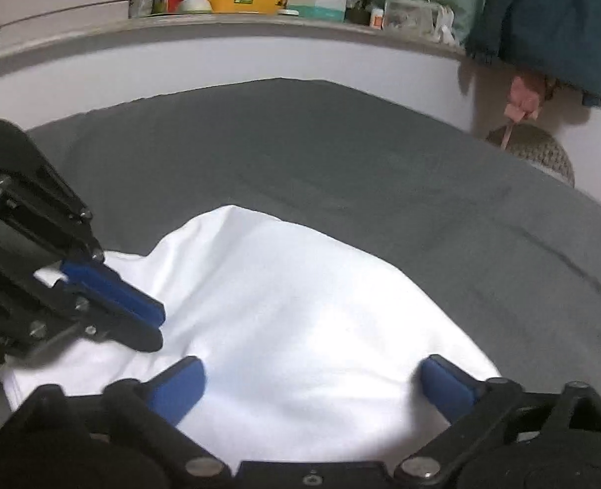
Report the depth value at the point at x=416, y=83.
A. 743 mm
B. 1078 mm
B.
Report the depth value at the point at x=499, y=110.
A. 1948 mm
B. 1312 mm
B.
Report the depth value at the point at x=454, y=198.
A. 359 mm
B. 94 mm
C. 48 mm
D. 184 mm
A.
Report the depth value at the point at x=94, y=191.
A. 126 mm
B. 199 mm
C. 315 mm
C.
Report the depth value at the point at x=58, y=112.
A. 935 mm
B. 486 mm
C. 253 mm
B.
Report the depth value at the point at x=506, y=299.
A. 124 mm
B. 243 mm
B.
